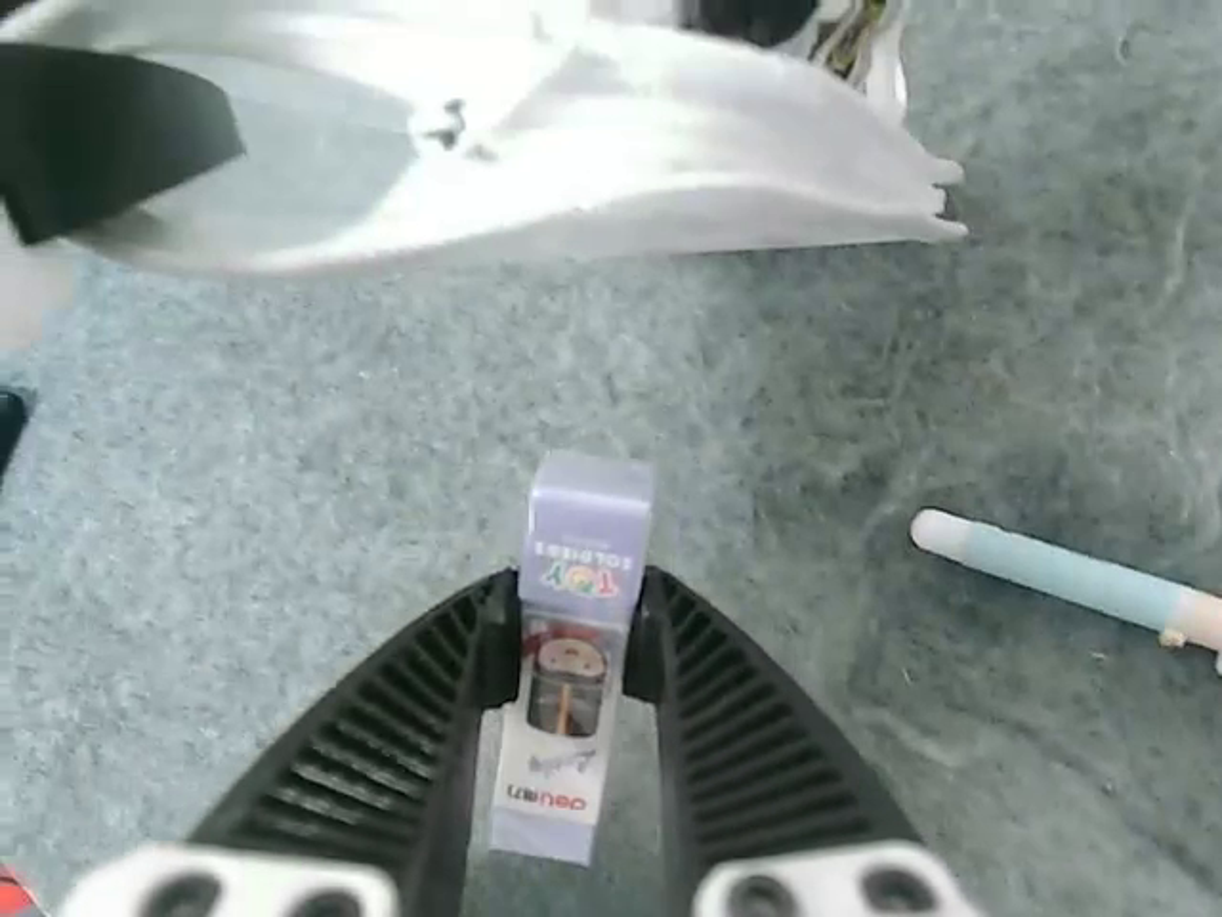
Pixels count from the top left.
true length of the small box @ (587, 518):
7 centimeters
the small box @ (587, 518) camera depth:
12 centimeters
